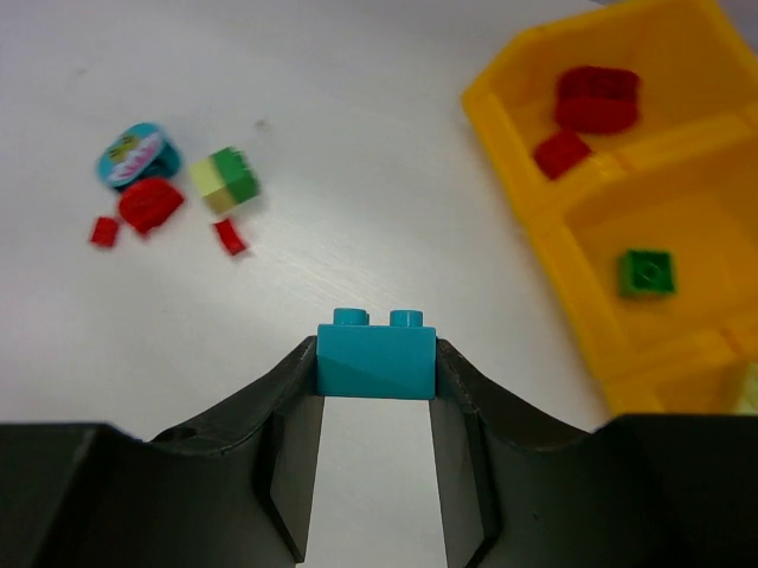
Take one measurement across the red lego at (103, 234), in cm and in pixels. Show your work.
True span ≈ 2.5 cm
Opposite edges: (100, 247), (108, 217)
Apparent span = √((108 - 100)² + (247 - 217)²) = 31 px
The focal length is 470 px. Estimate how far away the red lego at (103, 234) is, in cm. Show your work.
Depth = focal length · true span / apparent span = 470 · 2.5 / 31 = 37.9 cm
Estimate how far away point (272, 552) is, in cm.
7.9
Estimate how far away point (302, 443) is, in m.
0.11
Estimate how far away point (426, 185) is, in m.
0.38
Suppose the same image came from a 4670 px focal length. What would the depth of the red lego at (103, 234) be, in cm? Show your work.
Depth = focal length · true span / apparent span = 4670 · 2.5 / 31 = 376.6 cm
